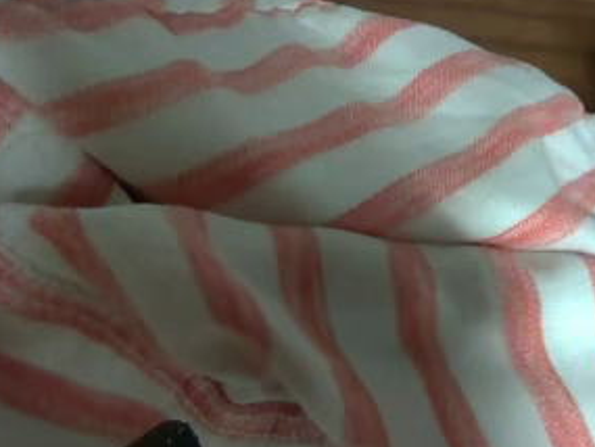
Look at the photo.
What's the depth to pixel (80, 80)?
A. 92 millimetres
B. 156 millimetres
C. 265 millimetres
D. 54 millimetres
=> B. 156 millimetres
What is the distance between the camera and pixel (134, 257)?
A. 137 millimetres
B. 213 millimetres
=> A. 137 millimetres
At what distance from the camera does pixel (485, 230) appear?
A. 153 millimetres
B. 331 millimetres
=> A. 153 millimetres
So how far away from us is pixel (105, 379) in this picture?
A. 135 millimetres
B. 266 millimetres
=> A. 135 millimetres
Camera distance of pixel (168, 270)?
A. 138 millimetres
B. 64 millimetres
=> A. 138 millimetres
